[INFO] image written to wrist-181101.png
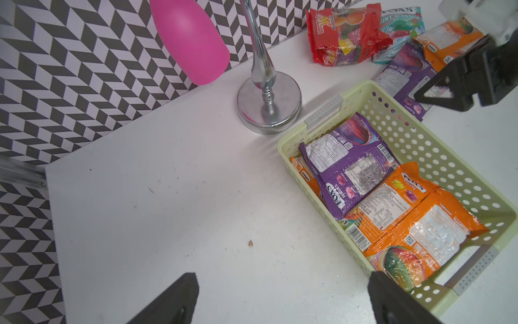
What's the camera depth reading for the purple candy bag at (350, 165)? The camera is separated from the purple candy bag at (350, 165) by 31.5 cm.
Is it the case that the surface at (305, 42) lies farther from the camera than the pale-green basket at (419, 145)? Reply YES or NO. YES
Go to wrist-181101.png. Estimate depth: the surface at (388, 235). The distance between the lens and the surface at (388, 235) is 26.3 cm.
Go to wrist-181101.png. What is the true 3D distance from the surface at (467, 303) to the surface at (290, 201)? The Euclidean distance from the surface at (467, 303) to the surface at (290, 201) measures 31.4 cm.
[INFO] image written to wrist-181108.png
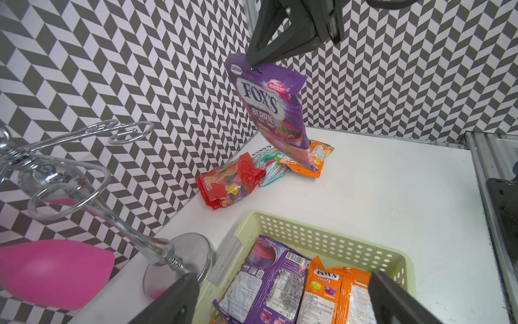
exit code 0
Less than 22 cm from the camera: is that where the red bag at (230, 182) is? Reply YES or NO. NO
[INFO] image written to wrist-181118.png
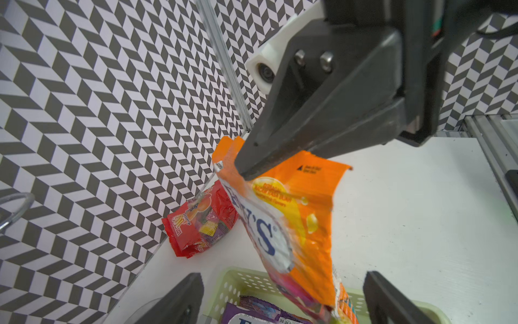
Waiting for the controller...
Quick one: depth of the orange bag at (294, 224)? As far as I can tell, the orange bag at (294, 224) is 7.6 cm from the camera.
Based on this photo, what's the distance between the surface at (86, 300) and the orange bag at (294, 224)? Straight-line distance, the surface at (86, 300) to the orange bag at (294, 224): 48.7 cm.
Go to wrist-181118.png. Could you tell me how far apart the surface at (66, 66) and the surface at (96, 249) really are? Straight-line distance, the surface at (66, 66) to the surface at (96, 249): 30.1 cm.
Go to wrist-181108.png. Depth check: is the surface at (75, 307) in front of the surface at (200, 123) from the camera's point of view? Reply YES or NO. YES
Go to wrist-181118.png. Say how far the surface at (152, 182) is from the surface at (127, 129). Measured point to point, the surface at (152, 182) and the surface at (127, 129) are 12.1 cm apart.
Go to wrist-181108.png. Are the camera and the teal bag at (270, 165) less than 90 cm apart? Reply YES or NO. YES
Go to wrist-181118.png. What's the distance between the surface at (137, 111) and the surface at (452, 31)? A straight line from the surface at (137, 111) to the surface at (452, 31) would be 49.1 cm long.
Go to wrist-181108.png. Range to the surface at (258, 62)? The camera is separated from the surface at (258, 62) by 21.0 cm.
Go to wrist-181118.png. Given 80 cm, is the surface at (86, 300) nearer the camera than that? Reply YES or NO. YES
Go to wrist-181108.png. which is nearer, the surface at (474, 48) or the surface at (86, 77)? Between the surface at (474, 48) and the surface at (86, 77), the one that comes first in depth is the surface at (86, 77).
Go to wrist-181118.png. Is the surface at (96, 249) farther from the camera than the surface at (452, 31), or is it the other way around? Of the surface at (96, 249) and the surface at (452, 31), the one with the larger depth is the surface at (96, 249).
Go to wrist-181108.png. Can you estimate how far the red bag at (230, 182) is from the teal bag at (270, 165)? The segment joining the teal bag at (270, 165) and the red bag at (230, 182) has a length of 14.4 cm.
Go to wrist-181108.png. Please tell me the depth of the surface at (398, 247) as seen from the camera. The estimated depth of the surface at (398, 247) from the camera is 36.2 cm.
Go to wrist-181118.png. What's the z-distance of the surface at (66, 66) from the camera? The depth of the surface at (66, 66) is 29.3 cm.
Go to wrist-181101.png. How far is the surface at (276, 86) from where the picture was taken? The depth of the surface at (276, 86) is 41.0 cm.
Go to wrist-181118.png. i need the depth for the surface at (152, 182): The range from the camera to the surface at (152, 182) is 43.1 cm.
